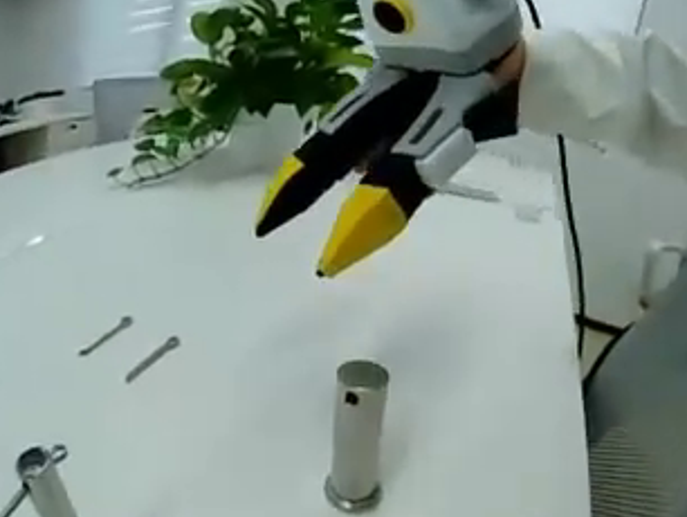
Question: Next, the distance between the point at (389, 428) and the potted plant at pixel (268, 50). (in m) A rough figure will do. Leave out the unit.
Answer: 0.69

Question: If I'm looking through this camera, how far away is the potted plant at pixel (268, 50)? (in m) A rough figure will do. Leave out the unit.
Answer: 0.74

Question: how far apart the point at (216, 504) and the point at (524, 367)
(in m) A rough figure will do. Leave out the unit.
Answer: 0.23

